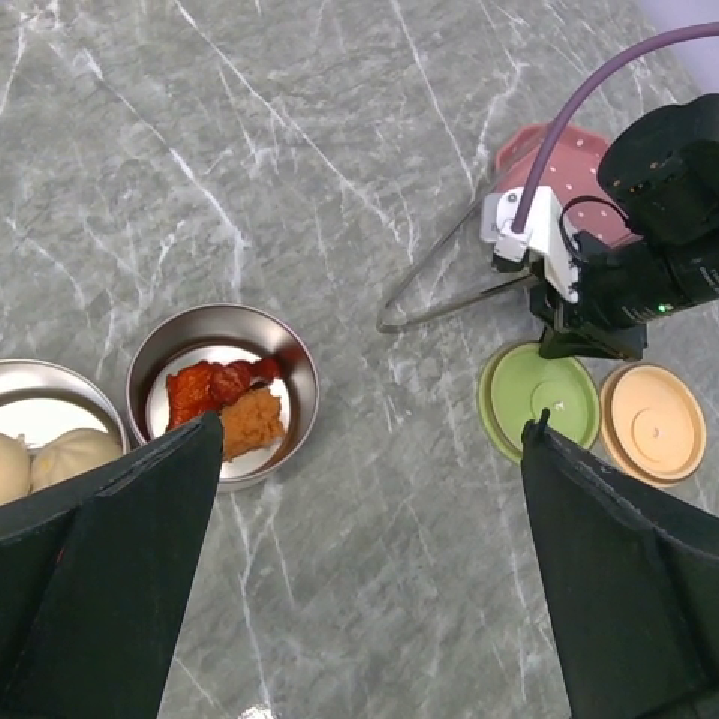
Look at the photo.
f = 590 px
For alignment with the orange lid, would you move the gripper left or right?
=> right
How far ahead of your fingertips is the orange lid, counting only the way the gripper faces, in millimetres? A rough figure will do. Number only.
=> 215
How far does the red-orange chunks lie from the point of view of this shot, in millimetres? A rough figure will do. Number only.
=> 383
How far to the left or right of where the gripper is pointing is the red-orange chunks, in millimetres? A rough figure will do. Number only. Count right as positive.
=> -127
